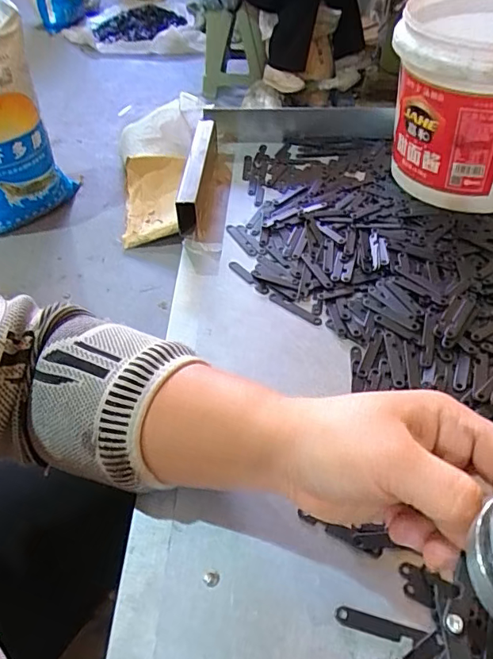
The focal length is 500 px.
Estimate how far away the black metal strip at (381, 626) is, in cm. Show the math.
Edge pixels: (335, 612), (420, 639)
Actual size ≈ 4.7 cm
Size in pixels = √((420 - 335)² + (639 - 612)²) = 89 px
Distance from the camera = focal length · actual size / size in pixels = 500 · 4.7 / 89 = 26.4 cm
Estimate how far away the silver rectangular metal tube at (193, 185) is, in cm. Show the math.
Edge pixels: (211, 119), (179, 235)
Actual size ≈ 12.7 cm
Size in pixels = √((211 - 179)² + (235 - 119)²) = 120 px
Distance from the camera = focal length · actual size / size in pixels = 500 · 12.7 / 120 = 52.9 cm
